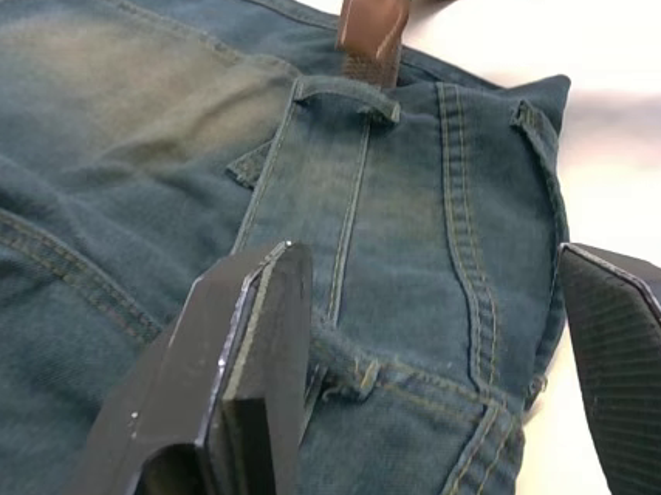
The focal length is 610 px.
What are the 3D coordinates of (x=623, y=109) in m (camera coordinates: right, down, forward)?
(0.166, -0.079, 0.335)

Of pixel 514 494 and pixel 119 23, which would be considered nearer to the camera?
pixel 514 494

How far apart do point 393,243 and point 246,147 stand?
86mm

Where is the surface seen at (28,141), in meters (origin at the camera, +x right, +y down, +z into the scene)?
(-0.127, -0.045, 0.268)

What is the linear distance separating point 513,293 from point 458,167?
0.073 meters

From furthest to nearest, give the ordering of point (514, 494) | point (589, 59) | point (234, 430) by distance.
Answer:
point (589, 59) > point (514, 494) > point (234, 430)

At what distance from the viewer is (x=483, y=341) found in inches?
8.26

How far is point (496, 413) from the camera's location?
0.192 metres

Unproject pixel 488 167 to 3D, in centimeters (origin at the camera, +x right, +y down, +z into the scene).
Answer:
(7.2, -3.7, 27.6)

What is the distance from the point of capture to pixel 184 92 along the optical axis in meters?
0.305

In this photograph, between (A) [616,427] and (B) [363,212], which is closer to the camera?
(A) [616,427]

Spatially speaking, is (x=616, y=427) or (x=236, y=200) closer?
(x=616, y=427)

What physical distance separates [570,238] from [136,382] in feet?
0.778

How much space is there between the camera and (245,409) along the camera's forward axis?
6.1cm

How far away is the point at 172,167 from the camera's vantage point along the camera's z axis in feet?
0.877

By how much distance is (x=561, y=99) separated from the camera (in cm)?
32.8

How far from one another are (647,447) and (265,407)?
4.4 cm

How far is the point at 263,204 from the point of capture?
0.257m

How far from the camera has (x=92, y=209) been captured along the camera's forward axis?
9.72 inches

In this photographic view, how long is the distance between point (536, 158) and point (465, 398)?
13.9cm

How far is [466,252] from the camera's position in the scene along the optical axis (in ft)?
0.793

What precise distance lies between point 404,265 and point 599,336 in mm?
154

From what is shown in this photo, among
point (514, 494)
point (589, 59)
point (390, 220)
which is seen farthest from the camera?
point (589, 59)
